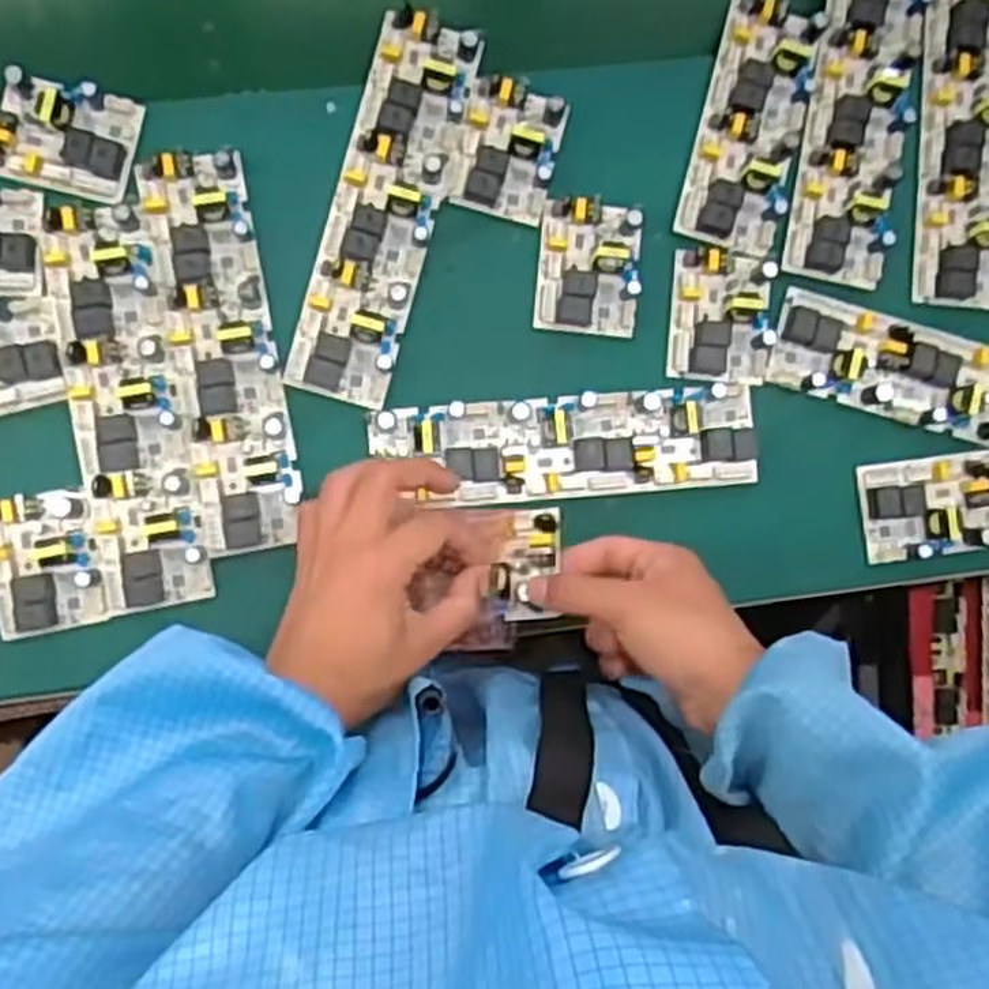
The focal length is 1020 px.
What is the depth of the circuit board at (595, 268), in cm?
62.6
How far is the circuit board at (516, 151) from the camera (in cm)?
63.1
